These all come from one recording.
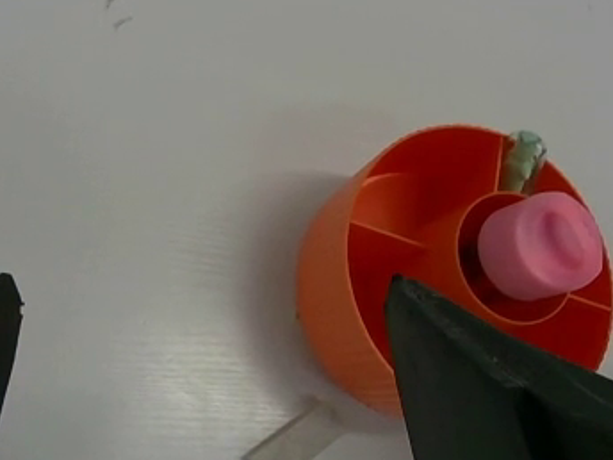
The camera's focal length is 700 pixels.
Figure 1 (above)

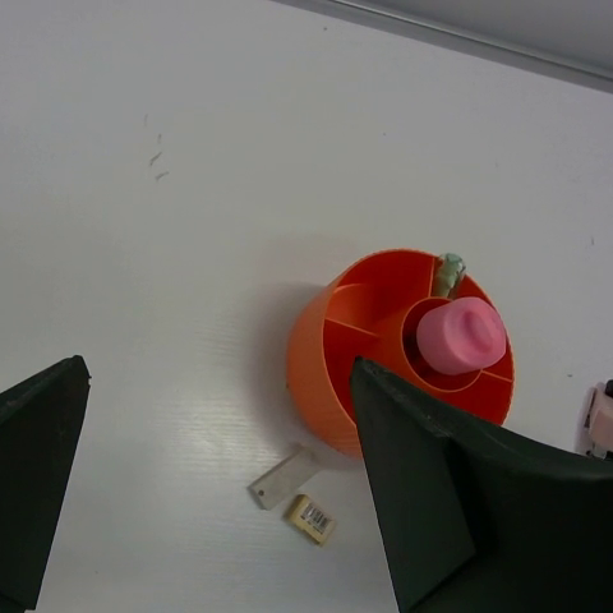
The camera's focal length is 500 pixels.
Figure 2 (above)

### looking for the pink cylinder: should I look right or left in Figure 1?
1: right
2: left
1: right

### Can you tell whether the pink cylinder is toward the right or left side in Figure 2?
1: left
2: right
2: right

